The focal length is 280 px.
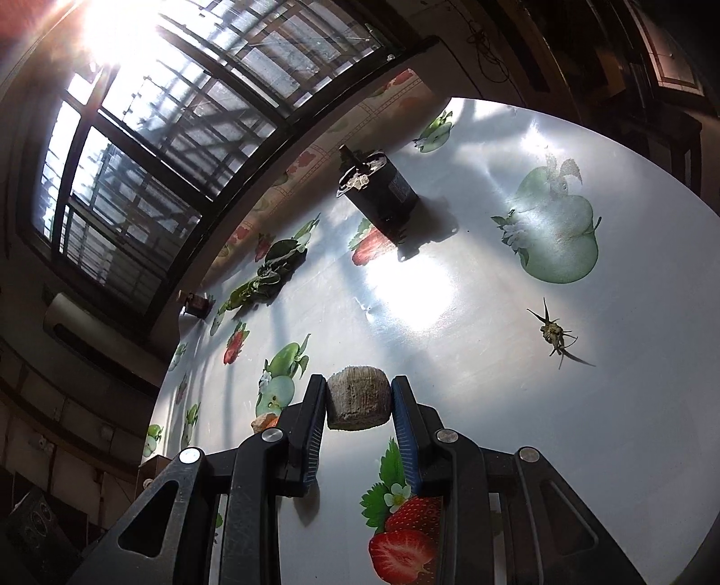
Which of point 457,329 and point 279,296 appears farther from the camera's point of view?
point 279,296

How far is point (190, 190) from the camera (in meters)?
1.179

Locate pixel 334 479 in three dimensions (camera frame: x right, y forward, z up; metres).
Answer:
(-0.014, 0.152, -0.107)

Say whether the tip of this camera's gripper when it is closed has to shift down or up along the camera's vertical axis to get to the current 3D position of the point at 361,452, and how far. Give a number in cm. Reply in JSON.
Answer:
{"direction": "down", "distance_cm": 4.9}

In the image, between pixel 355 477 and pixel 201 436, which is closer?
pixel 355 477

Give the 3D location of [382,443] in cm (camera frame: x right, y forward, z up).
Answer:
(1.5, 14.6, -7.6)

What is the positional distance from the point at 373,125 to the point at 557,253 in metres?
0.426

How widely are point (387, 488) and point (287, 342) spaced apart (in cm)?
18.8

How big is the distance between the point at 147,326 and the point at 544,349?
2.355 m

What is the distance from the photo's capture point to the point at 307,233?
1.362 feet

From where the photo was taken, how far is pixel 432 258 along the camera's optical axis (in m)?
0.201

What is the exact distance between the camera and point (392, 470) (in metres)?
0.132

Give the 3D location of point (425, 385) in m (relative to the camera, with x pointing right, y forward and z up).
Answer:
(0.040, 0.149, -0.042)

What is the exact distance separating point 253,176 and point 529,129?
3.923ft

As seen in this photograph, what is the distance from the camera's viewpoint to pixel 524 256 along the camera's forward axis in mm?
143

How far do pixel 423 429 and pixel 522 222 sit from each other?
150 millimetres

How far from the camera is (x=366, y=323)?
212 millimetres

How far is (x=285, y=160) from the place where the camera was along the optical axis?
1.018 metres

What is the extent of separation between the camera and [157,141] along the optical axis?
3.106 ft

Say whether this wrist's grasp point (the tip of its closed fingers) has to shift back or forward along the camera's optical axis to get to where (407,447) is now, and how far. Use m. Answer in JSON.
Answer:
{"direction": "back", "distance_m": 0.049}

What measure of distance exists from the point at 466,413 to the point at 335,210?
34.7 centimetres

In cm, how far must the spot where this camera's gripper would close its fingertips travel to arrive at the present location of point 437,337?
6.2

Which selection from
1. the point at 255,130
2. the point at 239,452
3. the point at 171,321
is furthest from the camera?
the point at 171,321

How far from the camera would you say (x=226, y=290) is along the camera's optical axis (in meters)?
0.618

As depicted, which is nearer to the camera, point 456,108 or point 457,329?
point 457,329

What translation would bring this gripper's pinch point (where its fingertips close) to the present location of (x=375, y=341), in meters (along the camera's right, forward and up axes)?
(0.013, 0.066, 0.015)

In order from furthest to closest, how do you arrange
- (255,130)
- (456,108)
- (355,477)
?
(255,130), (456,108), (355,477)
